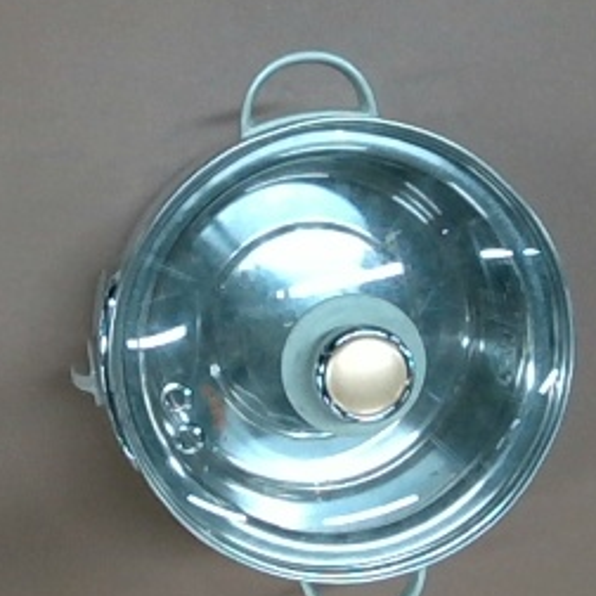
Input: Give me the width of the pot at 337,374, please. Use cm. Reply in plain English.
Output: The pot at 337,374 has a width of 24.6 centimeters.
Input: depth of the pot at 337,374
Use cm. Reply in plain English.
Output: Relative to the camera, the pot at 337,374 sits at a depth of 41.7 centimeters.
